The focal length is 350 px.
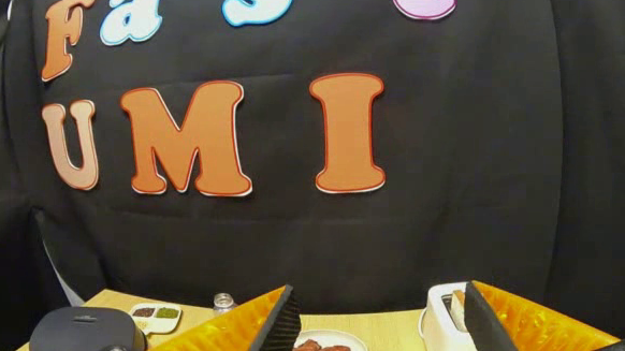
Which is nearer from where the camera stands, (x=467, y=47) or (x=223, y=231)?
(x=467, y=47)

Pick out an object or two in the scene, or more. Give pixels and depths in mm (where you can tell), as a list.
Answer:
- white toaster [449,339]: 479 mm
- two-part dish [155,316]: 856 mm
- cooker [80,337]
- small bottle [223,302]: 661 mm

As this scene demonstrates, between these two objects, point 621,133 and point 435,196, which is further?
point 435,196

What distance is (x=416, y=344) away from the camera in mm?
677

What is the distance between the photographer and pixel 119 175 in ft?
2.965

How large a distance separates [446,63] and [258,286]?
836 mm

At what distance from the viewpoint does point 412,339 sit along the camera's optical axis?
0.697 meters

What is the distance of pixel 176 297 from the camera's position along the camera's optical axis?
0.978 metres

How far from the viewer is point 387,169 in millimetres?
803

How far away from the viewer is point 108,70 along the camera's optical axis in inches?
32.96

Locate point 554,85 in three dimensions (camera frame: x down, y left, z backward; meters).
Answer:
(-0.257, -0.627, -0.696)

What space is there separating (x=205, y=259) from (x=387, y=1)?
91.6 centimetres

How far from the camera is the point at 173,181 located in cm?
87.8

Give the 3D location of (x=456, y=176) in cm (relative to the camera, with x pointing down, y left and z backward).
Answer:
(0.8, -35.3, -78.6)

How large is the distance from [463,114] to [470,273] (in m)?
0.496

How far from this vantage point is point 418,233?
82.9 cm

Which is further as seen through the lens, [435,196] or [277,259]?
[277,259]

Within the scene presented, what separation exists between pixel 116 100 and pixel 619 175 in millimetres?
1317
